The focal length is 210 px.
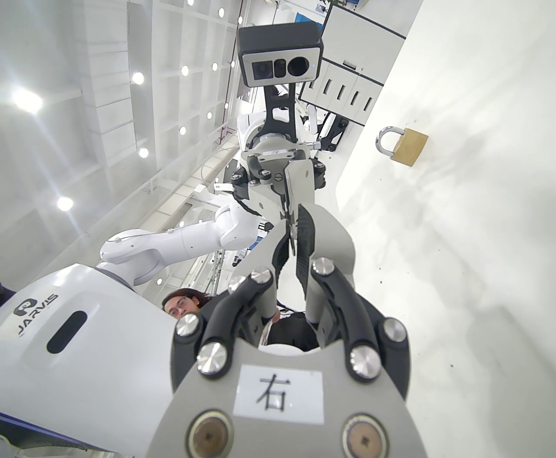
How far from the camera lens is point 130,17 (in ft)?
8.698

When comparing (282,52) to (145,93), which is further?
(145,93)

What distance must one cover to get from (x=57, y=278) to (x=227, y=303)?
1.618 ft

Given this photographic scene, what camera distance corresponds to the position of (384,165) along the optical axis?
36.7 centimetres

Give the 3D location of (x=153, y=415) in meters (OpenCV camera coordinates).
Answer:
(-0.196, 0.308, 0.303)

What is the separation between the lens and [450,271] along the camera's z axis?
18.3 cm

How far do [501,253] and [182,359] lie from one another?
0.685 ft

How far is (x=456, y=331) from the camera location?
0.161m

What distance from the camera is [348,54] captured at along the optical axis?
4.847ft

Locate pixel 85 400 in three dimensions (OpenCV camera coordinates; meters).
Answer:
(-0.286, 0.267, 0.272)

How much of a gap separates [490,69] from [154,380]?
23.84 inches

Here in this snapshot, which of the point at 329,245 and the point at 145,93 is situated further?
the point at 145,93

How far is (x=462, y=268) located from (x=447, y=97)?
0.213 meters

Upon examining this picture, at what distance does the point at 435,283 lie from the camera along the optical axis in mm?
196

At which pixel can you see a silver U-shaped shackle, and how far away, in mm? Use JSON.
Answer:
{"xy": [378, 141], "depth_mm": 289}

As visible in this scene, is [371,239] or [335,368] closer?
[335,368]

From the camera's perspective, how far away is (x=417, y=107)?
0.306 metres

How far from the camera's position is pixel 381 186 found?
0.357 m
